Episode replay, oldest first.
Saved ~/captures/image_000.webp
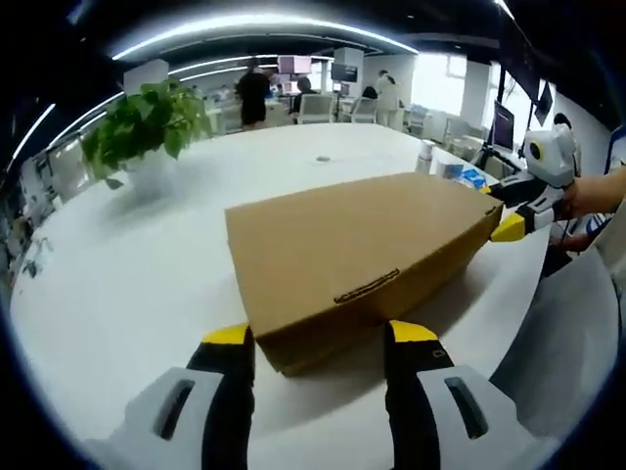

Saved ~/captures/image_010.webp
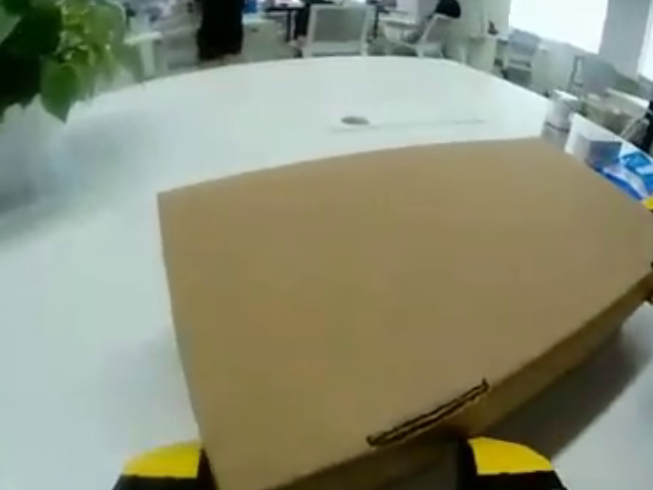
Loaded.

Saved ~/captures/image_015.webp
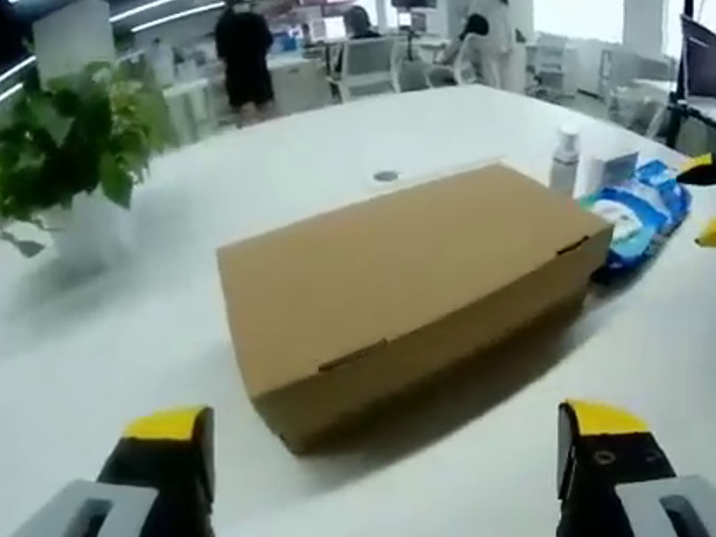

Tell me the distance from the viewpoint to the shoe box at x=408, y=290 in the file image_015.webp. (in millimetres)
223mm
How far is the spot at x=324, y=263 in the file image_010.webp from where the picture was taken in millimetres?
130mm
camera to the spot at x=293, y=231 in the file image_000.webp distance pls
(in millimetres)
138mm
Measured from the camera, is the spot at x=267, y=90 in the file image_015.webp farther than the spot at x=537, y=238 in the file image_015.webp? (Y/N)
Y
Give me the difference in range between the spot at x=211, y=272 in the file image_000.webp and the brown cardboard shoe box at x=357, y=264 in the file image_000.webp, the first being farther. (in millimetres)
134mm
